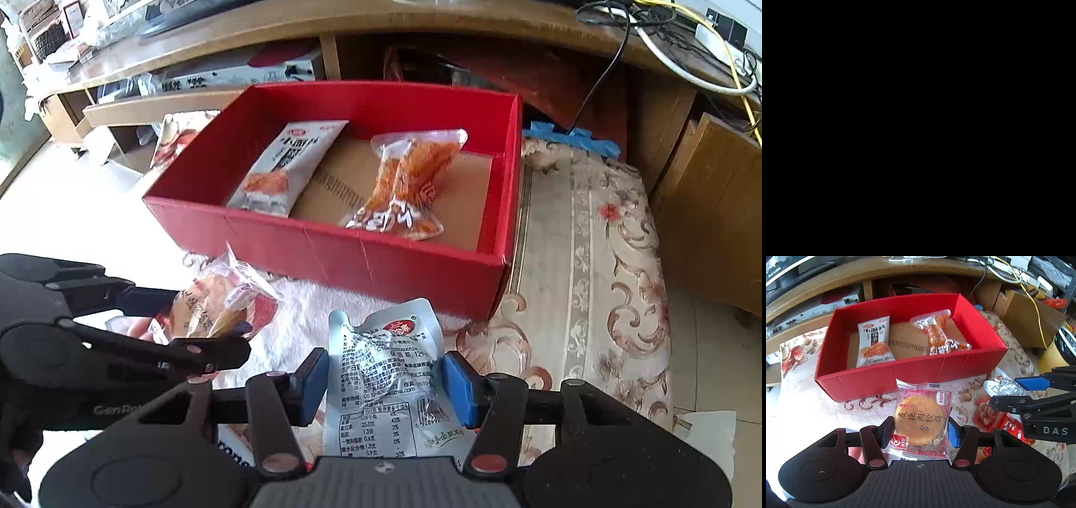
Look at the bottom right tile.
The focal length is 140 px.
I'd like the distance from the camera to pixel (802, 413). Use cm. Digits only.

18.5

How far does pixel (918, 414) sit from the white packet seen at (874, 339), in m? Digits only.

0.173

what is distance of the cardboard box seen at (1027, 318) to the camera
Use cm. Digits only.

37.2

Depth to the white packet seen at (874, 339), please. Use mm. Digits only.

241

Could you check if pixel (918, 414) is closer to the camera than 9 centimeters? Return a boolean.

false

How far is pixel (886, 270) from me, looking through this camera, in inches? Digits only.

8.7

